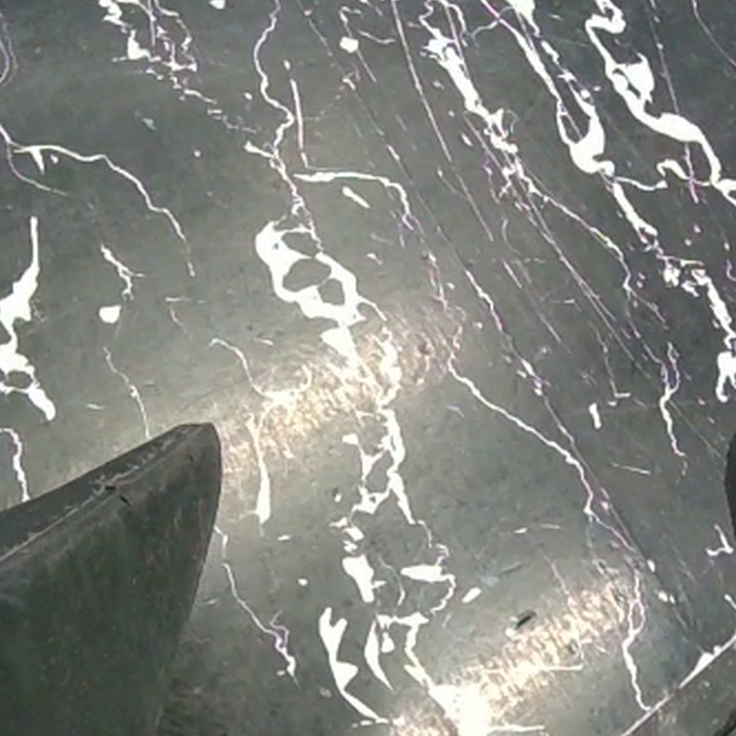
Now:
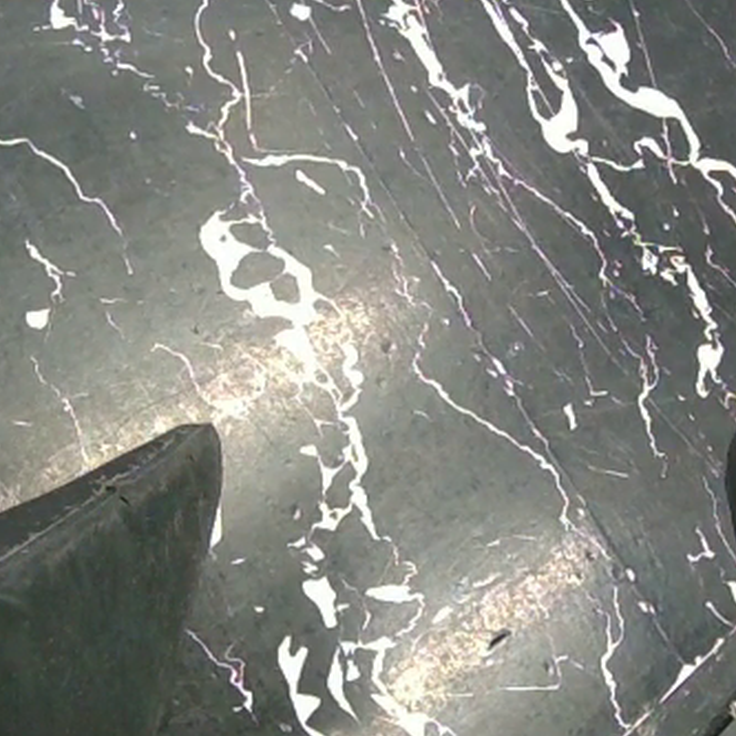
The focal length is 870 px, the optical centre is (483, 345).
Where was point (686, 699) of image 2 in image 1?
[706, 690]
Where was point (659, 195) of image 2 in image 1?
[681, 213]
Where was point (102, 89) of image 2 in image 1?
[171, 112]
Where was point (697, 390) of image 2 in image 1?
[717, 394]
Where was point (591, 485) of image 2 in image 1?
[614, 480]
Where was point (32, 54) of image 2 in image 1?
[110, 81]
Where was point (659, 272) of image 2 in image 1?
[681, 284]
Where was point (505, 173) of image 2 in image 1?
[535, 191]
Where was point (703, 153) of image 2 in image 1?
[724, 175]
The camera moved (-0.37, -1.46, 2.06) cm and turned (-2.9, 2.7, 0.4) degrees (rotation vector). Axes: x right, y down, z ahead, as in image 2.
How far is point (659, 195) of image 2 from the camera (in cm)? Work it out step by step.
Same point in image 1: (681, 213)
Lens distortion: small
Corrected for the turn = (681, 213) rotated by (2.9, -2.7, -0.4) degrees = (639, 168)
Shift in y = 168 - 195 = -27 px
Pixels from centre = 168 - 345 = -177 px
Depth = (focal length · move down - pixels from centre · move ahead) / shift = (870 · (-1.46) - (-177) · 2.06) / (-27) = (-1270.2 - (-364.62)) / (-27) = -905.58 / (-27) = 33.5 cm
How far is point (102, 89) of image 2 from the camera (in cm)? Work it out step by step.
Same point in image 1: (171, 112)
Lens distortion: small
Corrected for the turn = (171, 112) rotated by (2.9, -2.7, -0.4) degrees = (117, 62)
Shift in y = 62 - 89 = -27 px
Pixels from centre = 62 - 345 = -283 px
Depth = (focal length · move down - pixels from centre · move ahead) / shift = (870 · (-1.46) - (-283) · 2.06) / (-27) = (-1270.2 - (-582.98)) / (-27) = -687.22 / (-27) = 25.5 cm
